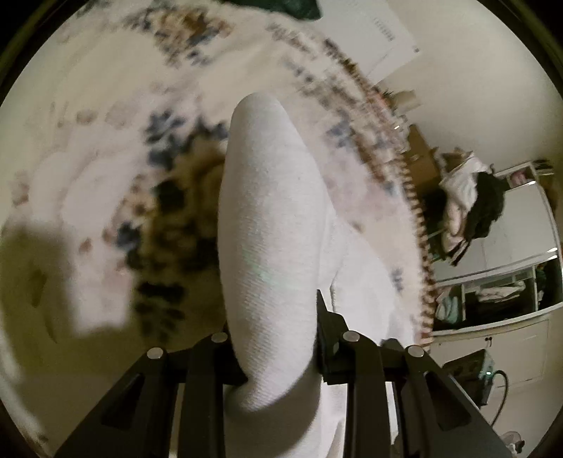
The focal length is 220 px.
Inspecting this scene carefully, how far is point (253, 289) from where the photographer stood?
0.078 metres

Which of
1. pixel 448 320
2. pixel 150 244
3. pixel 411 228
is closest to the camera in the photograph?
pixel 150 244

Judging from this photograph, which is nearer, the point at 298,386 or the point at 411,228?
the point at 298,386

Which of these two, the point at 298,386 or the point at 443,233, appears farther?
the point at 443,233

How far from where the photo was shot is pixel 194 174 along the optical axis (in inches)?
5.74

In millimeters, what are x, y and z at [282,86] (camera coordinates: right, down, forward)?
(-2, -224, 259)

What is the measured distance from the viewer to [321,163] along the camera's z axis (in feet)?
0.868

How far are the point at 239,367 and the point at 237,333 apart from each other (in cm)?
1.4

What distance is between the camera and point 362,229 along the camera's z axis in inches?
11.48

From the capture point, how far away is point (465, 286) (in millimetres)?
1743

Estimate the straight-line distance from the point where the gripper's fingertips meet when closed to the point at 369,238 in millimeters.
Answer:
215

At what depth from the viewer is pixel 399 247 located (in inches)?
14.77

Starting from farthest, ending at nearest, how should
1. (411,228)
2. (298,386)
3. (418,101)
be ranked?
1. (418,101)
2. (411,228)
3. (298,386)

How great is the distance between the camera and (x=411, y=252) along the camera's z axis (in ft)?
1.374

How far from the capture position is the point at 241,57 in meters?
0.216

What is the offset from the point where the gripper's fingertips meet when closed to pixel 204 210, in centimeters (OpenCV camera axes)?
(-5.7, -5.6, 1.6)

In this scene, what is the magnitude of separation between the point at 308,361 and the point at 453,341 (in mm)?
3236

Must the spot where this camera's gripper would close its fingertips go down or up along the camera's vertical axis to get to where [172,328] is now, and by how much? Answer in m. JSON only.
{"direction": "down", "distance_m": 0.020}

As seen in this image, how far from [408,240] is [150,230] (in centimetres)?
47.2

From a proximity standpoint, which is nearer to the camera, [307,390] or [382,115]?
[307,390]

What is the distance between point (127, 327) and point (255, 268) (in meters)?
0.090

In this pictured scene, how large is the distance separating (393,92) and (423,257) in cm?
133.9

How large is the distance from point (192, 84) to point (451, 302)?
9.126 ft

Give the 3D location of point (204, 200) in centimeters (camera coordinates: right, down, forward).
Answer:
(-5.7, -2.9, 14.9)

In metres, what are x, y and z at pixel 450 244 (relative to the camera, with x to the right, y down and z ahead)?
(1.271, 0.040, 1.281)

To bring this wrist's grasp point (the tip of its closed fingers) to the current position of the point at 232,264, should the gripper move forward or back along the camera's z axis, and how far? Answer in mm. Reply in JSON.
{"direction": "back", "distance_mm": 46}

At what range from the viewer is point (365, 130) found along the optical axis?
1.466 feet
